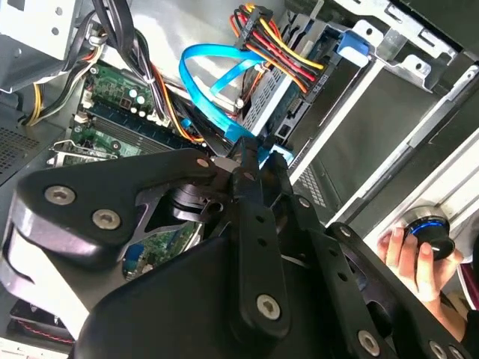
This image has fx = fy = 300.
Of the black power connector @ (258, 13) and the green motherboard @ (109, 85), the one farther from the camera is the green motherboard.
